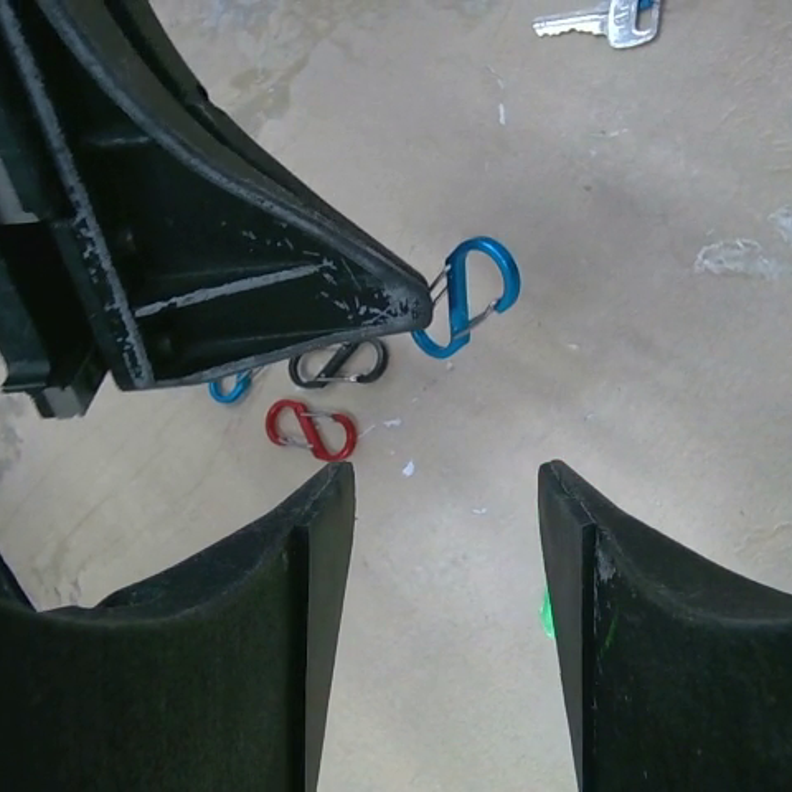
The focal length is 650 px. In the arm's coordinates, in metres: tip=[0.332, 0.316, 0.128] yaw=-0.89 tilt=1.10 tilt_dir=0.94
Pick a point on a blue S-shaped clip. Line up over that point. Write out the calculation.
Blue S-shaped clip: pixel (456, 273)
Where the gripper would land: (577, 482)
Gap right in the image ≈ -0.010 m
Gap up in the image ≈ 0.058 m
Image right, in the arm's axes = (cos(yaw), sin(yaw)) = (cos(-0.89), sin(-0.89)) = (0.629, -0.777)
Image up, in the arm's axes = (-sin(yaw), cos(yaw)) = (0.777, 0.629)
Move = gap right × image right + gap up × image up = -0.010 × (0.629, -0.777) + 0.058 × (0.777, 0.629) = (0.039, 0.044) m
Goal = tip + move = (0.332, 0.316) + (0.039, 0.044) = (0.371, 0.360) m
Distance to move = √(0.039² + 0.044²) = 0.059 m
Lined up already (within 0.02 m)? 0.059 ≥ 0.02, so no
